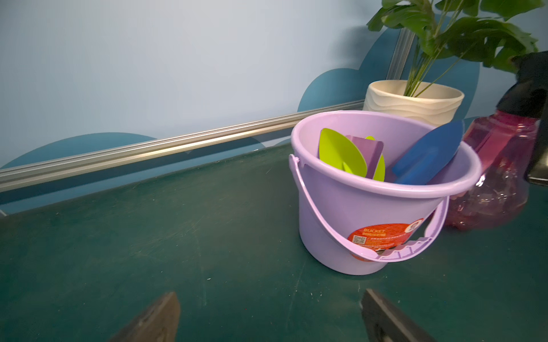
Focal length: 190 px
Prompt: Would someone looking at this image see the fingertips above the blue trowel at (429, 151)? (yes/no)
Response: No

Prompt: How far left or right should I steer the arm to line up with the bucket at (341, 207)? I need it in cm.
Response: Right by 7.3 cm

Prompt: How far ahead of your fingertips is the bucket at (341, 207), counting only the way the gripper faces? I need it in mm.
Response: Approximately 102 mm

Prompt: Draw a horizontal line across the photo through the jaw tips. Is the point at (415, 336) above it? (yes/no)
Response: No

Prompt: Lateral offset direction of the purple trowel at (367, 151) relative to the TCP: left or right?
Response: Right

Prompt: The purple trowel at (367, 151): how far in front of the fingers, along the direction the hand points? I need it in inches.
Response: Approximately 9.3 in

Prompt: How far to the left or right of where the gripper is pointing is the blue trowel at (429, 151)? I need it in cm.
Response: Right by 20.7 cm

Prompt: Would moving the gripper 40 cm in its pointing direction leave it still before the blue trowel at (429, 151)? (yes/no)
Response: No

